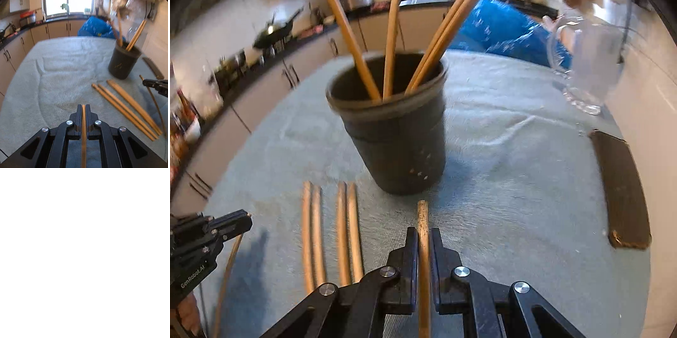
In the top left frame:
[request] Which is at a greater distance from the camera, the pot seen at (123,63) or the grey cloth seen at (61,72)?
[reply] Farther: the grey cloth
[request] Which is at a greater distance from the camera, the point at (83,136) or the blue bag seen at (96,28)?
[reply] Farther: the blue bag seen at (96,28)
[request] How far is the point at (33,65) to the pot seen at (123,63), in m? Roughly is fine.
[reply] approx 0.31 metres
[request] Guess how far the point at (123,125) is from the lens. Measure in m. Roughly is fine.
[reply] About 0.15 metres from the camera.
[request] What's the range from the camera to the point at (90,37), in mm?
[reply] Looks like 441 millimetres.
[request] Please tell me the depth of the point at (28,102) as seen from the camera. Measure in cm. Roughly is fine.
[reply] Maybe 17 centimetres.
